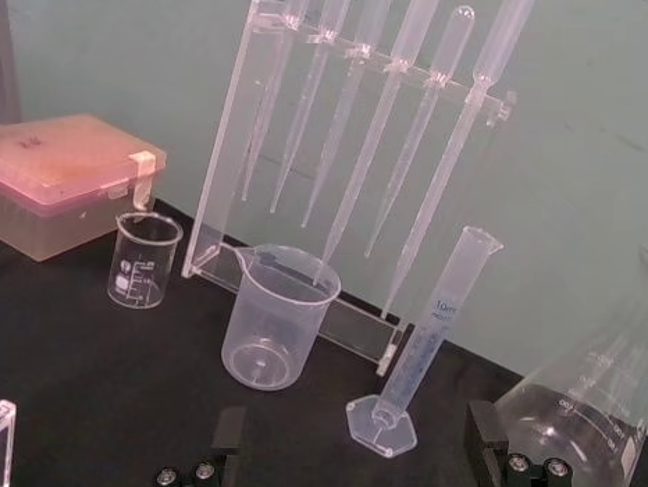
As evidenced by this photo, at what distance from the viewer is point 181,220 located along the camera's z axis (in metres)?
0.444

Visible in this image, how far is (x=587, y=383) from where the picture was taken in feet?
0.970

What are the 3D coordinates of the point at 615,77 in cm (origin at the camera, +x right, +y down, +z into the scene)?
(29.1, -16.6, 53.9)

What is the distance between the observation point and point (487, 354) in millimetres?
694

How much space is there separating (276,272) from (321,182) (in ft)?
1.041

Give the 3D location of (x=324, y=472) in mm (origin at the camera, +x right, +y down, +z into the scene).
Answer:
(0, 115, 278)

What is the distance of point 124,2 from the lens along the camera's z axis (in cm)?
69.1

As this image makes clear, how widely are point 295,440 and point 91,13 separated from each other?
658 mm

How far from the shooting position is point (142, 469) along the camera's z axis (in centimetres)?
24.7

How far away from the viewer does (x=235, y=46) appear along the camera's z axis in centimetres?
66.2

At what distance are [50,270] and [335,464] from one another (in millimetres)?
209

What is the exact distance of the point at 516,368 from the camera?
68.8 centimetres

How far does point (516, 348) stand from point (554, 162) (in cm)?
23.7

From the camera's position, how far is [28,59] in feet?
2.535

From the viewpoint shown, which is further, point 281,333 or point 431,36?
point 431,36

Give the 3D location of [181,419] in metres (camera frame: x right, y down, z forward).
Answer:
(-0.072, 0.088, 0.277)

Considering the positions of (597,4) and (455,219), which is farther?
(455,219)

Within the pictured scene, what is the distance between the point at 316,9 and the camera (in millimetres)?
615

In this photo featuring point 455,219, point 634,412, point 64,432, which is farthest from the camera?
point 455,219

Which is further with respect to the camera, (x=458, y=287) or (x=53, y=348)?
(x=53, y=348)

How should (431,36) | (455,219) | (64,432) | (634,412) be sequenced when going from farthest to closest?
(455,219) → (431,36) → (634,412) → (64,432)

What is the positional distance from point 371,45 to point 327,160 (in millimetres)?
296
